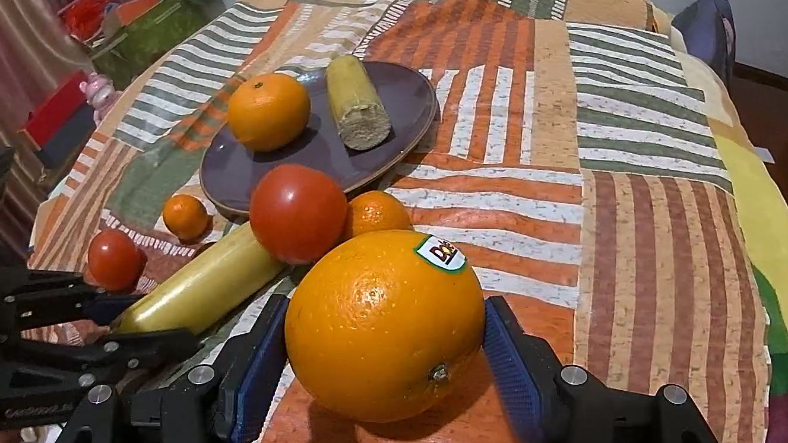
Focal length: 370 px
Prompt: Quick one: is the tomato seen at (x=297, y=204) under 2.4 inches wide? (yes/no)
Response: yes

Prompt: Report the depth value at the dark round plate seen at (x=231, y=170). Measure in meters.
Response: 0.273 meters

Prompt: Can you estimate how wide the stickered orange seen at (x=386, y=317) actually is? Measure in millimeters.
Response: 54 millimeters

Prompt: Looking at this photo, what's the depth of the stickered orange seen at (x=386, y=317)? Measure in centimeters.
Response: 9.1 centimeters

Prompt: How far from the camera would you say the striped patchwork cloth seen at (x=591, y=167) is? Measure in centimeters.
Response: 20.8 centimeters

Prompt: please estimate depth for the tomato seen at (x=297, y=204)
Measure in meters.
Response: 0.159 meters

